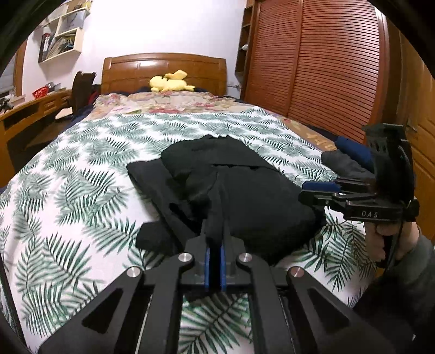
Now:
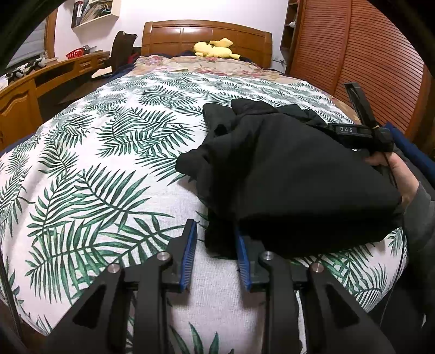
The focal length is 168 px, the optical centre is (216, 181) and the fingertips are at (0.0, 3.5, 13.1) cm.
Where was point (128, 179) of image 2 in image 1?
[76, 249]
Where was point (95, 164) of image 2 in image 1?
[54, 232]
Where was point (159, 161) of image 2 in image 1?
[99, 230]
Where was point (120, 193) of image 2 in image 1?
[72, 262]
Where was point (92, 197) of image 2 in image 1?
[55, 264]
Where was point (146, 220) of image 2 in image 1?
[89, 285]
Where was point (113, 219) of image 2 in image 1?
[69, 283]
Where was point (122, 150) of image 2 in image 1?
[73, 218]
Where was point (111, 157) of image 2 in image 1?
[64, 226]
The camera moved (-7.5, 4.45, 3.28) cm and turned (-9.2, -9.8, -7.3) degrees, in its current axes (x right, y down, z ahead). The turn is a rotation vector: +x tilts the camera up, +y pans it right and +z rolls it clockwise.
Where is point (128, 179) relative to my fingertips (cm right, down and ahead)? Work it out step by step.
In image 1: (76, 249)
Lens distortion: too large to triangulate
Depth ≈ 16.8 cm
Right of the camera ≈ -9.8 cm
Down from the camera ≈ -0.2 cm
Offset = (right, down, depth) - fingertips = (-9.8, -0.2, 16.8) - (0.0, 3.5, 13.1) = (-9.8, -3.7, 3.7) cm
Between the fingers? no
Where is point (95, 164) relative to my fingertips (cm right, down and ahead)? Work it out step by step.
In image 1: (54, 232)
Lens distortion: too large to triangulate
Depth ≈ 18.5 cm
Right of the camera ≈ -16.6 cm
Down from the camera ≈ -2.3 cm
Offset = (right, down, depth) - fingertips = (-16.6, -2.3, 18.5) - (0.0, 3.5, 13.1) = (-16.6, -5.8, 5.4) cm
Between the fingers? no
